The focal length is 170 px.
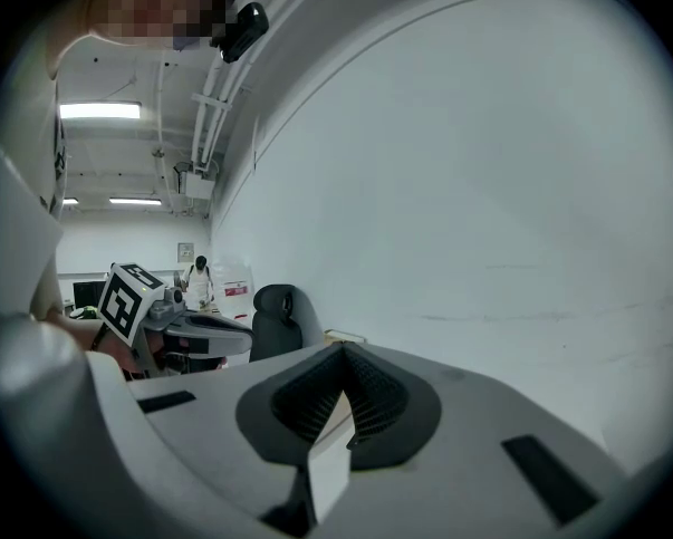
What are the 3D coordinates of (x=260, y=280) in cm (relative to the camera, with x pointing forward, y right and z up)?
(115.6, -54.4, -8.2)

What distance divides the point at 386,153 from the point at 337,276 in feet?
1.403

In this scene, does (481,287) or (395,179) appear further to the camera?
(395,179)

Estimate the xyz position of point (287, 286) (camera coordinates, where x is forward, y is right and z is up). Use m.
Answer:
(0.761, -0.226, -0.078)

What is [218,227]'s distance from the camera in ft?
9.460

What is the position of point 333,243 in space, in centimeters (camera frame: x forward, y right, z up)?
(60.2, -1.2, 9.3)

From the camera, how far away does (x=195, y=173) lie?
6.830ft

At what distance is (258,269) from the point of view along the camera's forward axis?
1.177 meters

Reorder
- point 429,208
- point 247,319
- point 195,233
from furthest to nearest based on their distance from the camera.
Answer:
point 195,233
point 247,319
point 429,208

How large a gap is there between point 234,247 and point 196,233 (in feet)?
12.644

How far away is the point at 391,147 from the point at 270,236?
82.9 cm

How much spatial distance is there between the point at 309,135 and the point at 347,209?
498 millimetres

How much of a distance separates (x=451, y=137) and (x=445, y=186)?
0.132m

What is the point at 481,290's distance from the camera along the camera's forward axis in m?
0.285

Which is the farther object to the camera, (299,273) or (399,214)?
(299,273)

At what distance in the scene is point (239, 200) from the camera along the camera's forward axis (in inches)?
63.54

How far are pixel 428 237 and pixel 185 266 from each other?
5664 mm

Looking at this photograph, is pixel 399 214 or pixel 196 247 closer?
pixel 399 214

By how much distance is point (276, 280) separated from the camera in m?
0.960

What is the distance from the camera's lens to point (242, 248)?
1501 millimetres

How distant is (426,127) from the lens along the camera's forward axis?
327 millimetres

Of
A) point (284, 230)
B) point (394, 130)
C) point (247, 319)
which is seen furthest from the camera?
point (247, 319)

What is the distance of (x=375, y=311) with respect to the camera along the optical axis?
0.486m
